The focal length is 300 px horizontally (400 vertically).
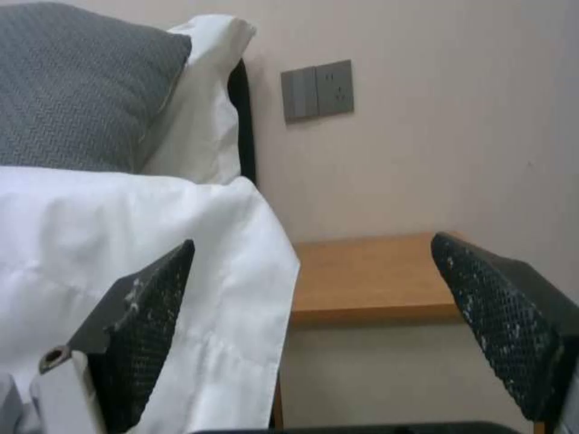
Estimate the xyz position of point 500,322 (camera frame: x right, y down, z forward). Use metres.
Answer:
(0.061, 0.022, 0.084)

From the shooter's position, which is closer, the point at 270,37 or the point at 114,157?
the point at 114,157

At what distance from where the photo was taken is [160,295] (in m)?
0.099

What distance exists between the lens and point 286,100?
703 millimetres

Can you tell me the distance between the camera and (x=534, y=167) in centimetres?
63.0

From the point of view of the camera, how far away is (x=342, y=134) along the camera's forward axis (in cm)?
69.3

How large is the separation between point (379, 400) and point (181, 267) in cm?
45.0

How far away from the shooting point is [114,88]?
1.347 feet

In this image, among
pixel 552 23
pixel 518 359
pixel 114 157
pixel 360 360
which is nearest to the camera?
pixel 518 359

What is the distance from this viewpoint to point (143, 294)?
3.61 inches

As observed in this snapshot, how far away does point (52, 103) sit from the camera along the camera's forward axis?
1.196 ft

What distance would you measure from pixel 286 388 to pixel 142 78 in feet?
1.435

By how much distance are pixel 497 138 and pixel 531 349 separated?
69.7 cm

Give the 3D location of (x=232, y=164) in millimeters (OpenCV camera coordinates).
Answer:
(-119, -88, 628)

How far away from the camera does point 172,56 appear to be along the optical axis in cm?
51.3

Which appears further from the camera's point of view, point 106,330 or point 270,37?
point 270,37

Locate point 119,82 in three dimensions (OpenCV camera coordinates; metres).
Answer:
(-0.243, -0.148, 0.420)

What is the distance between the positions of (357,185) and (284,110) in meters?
0.224

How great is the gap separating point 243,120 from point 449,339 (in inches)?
21.63

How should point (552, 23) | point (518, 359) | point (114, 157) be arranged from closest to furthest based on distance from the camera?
point (518, 359) < point (114, 157) < point (552, 23)

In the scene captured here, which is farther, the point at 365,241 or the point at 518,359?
the point at 365,241

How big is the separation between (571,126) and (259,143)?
26.44 inches

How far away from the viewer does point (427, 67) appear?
0.621m
